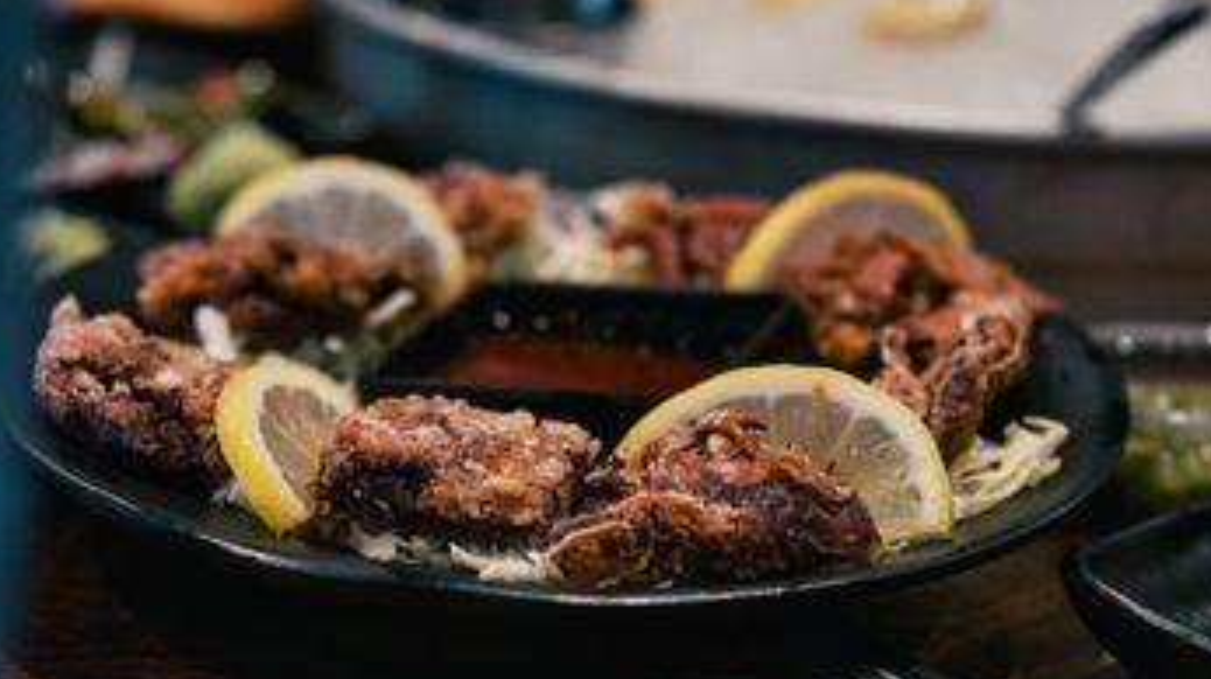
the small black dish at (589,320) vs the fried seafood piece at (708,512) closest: the fried seafood piece
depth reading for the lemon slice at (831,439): 743 millimeters
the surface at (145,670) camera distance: 728 millimeters
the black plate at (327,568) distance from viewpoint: 695 millimeters
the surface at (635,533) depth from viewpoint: 701 millimeters
